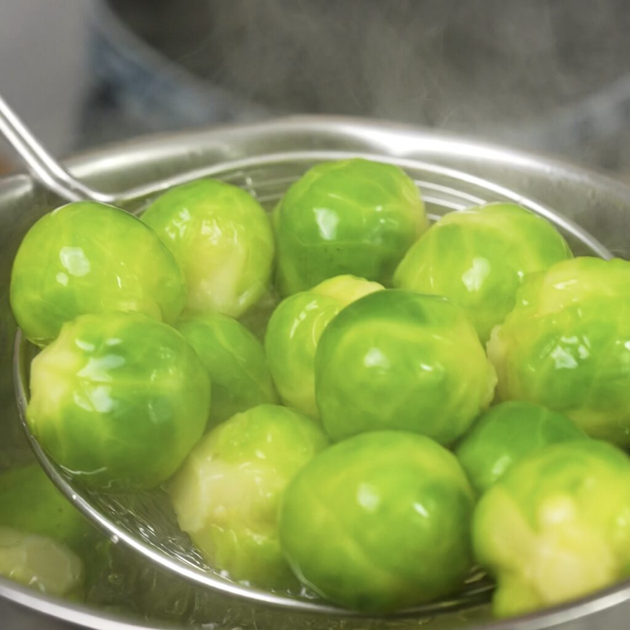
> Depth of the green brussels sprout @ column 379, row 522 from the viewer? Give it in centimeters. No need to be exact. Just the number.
21
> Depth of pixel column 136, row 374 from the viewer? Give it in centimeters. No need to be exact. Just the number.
24
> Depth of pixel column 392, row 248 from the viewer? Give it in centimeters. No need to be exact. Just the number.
28
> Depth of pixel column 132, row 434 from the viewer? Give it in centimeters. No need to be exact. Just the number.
23
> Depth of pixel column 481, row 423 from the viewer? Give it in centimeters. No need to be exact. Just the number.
24
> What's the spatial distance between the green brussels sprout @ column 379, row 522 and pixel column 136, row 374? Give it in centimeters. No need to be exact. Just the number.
6
